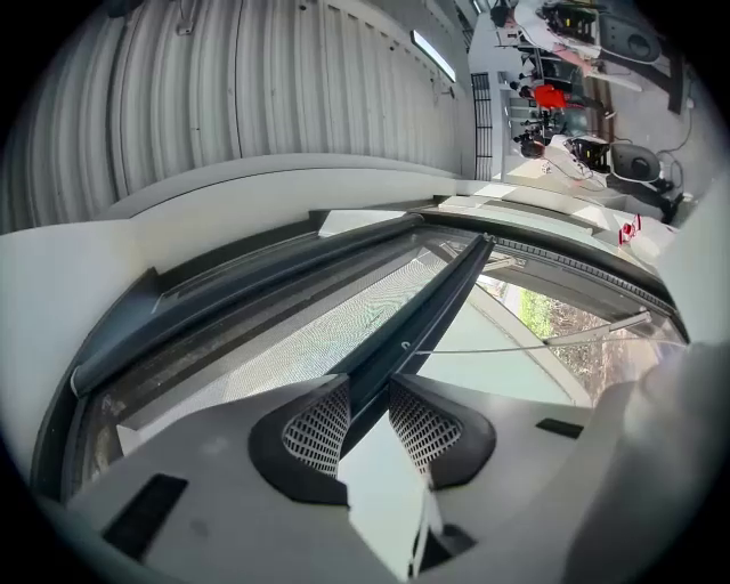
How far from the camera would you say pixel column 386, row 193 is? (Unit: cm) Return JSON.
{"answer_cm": 141}
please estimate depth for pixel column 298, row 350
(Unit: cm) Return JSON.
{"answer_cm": 28}
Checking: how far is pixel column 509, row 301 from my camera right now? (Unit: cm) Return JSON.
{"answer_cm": 41}
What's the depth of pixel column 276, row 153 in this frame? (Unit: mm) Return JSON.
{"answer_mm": 930}
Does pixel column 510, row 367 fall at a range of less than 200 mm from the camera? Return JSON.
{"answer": false}
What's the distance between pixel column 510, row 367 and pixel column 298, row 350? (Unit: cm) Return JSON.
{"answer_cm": 48}
